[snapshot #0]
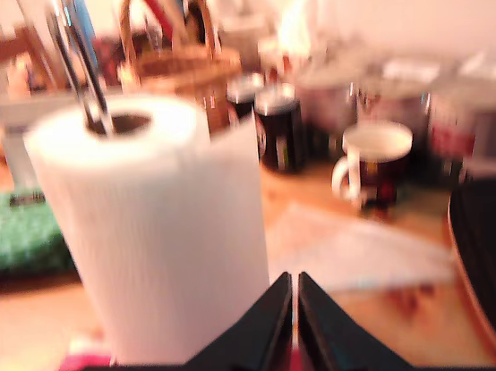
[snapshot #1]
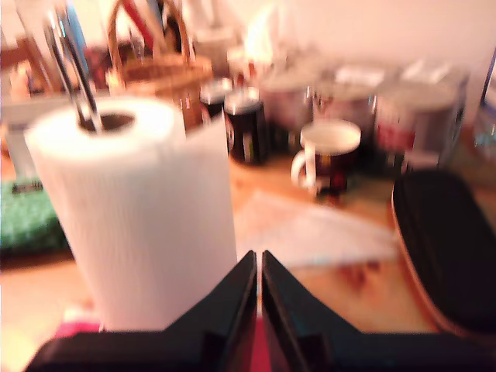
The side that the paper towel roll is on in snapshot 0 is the left.
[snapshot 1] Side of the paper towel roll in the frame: left.
